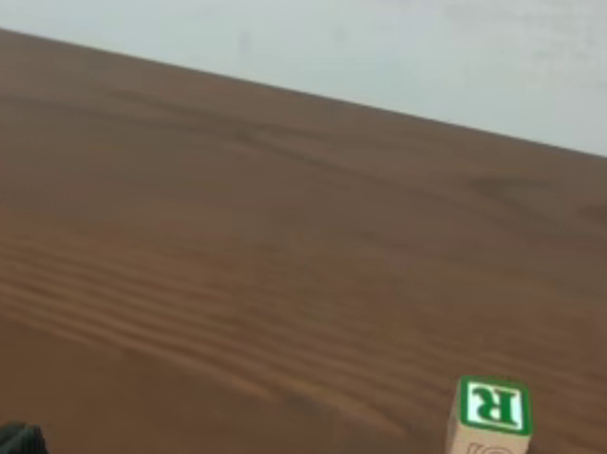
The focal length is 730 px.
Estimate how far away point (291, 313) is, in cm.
38.8
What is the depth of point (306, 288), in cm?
40.9
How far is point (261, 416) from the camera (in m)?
0.324
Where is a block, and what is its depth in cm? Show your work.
Position in the image: (493, 425)
Edges: (448, 423), (532, 437)
Size in the image = √((532 − 448)² + (437 − 423)²) = 85 px
Actual size ≈ 3.4 cm
Depth = focal length × actual size / size in the image = 730 × 3.4 / 85 = 29.2 cm
